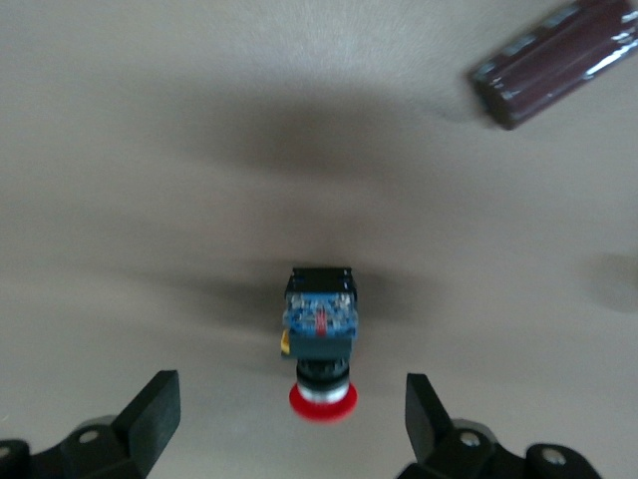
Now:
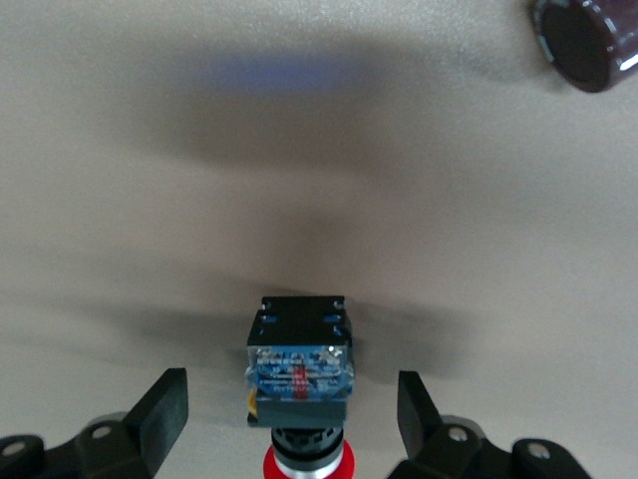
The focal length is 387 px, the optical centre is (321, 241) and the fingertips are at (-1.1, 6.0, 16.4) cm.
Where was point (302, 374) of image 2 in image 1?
[323, 316]
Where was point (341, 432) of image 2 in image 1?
[347, 367]
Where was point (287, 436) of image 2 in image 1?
[309, 366]
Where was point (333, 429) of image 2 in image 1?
[342, 362]
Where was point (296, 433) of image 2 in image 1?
[316, 364]
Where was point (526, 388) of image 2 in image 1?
[484, 340]
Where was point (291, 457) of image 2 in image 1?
[312, 382]
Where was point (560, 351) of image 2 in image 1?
[508, 312]
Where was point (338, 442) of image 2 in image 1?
[345, 374]
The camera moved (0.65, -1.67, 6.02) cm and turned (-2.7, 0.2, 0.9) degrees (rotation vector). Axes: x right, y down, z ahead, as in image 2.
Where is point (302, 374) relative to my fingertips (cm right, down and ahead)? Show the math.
In image 1: (323, 316)
Lens distortion: small
Without the rotation = (323, 316) rotated by (2.7, -0.2, -0.9) degrees = (323, 297)
Shift in y = 297 - 374 = -77 px
Pixels from centre = 297 - 241 = 56 px
Depth = (focal length * move down - pixels from centre * move ahead) / shift = (387 * (-1.67) - 56 * 6.02) / (-77) = (-646.29 - 337.12) / (-77) = -983.41 / (-77) = 12.8 cm
Right of the camera = (x - centre x) * depth / focal length = (302 - 321) * 12.8 / 387 = -0.6 cm
Down from the camera = (y - centre y) * depth / focal length = (374 - 241) * 12.8 / 387 = 4.4 cm
From the fingertips = (right, down, depth) - fingertips = (-0.6, 4.4, 12.8) - (-1.1, 6.0, 16.4) = (0.5, -1.6, -3.6) cm
Between the fingers? no
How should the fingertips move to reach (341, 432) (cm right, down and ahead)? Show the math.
In image 1: (347, 367)
Lens distortion: small
Without the rotation = (347, 367) rotated by (2.7, -0.2, -0.9) degrees = (347, 347)
Shift in y = 347 - 432 = -85 px
Pixels from centre = 347 - 241 = 106 px
Depth = (focal length * move down - pixels from centre * move ahead) / shift = (387 * (-1.67) - 106 * 6.02) / (-85) = (-646.29 - 638.12) / (-85) = -1284.41 / (-85) = 15.1 cm
Right of the camera = (x - centre x) * depth / focal length = (341 - 321) * 15.1 / 387 = 0.8 cm
Down from the camera = (y - centre y) * depth / focal length = (432 - 241) * 15.1 / 387 = 7.5 cm
From the fingertips = (right, down, depth) - fingertips = (0.8, 7.5, 15.1) - (-1.1, 6.0, 16.4) = (1.9, 1.5, -1.3) cm
Between the fingers? maybe
